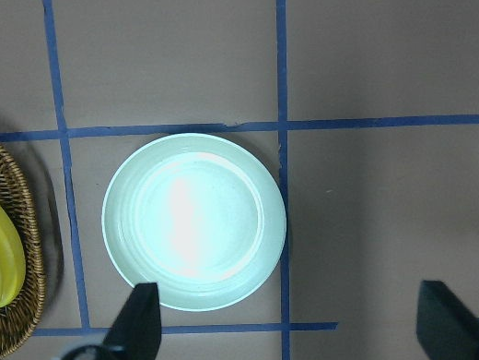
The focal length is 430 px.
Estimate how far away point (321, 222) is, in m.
0.487
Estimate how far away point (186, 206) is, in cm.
47.8
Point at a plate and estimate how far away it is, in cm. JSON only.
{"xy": [195, 216], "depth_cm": 48.0}
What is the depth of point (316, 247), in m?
0.494
